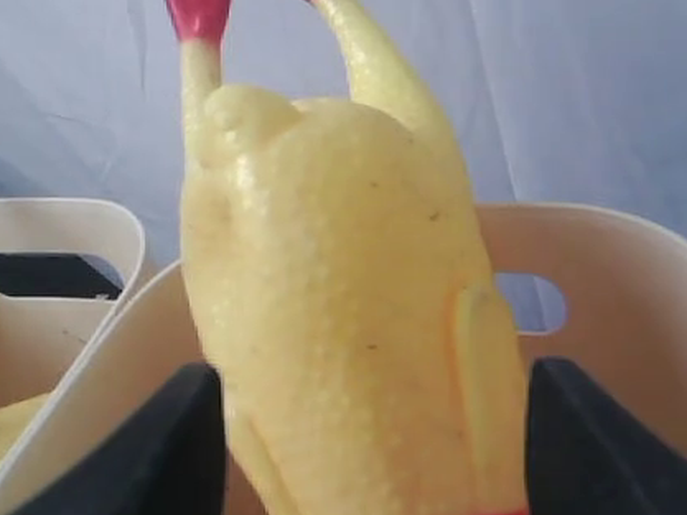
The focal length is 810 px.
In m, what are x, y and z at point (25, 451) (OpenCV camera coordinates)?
(-0.082, 0.050, 0.220)

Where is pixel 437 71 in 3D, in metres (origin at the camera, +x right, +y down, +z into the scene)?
(0.047, -0.093, 0.399)

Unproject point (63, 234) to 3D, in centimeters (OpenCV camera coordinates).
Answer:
(-11.4, -1.0, 33.6)

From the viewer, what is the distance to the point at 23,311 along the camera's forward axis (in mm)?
375

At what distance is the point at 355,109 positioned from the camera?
0.210 m

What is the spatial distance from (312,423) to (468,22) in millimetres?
245

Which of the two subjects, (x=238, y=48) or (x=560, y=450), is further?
(x=238, y=48)

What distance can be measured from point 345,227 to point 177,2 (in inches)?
6.47

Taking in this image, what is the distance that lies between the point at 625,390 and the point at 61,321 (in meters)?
0.243

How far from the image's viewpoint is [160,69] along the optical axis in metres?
0.475

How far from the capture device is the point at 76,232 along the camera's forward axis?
0.332 meters

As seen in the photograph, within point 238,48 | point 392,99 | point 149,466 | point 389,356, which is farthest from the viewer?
point 238,48

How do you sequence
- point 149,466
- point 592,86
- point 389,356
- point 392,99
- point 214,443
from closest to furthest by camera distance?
point 149,466
point 214,443
point 389,356
point 392,99
point 592,86

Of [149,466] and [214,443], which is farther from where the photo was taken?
[214,443]

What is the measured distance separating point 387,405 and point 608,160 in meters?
0.256

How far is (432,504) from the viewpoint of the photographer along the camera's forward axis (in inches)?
7.33

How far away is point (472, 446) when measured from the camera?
0.630ft

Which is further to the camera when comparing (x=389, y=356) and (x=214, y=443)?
(x=389, y=356)

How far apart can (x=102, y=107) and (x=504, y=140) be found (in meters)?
0.262

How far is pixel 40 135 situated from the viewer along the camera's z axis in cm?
56.8

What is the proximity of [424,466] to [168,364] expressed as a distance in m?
0.103

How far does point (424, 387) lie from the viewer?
189 mm

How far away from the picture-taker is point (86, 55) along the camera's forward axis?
492mm
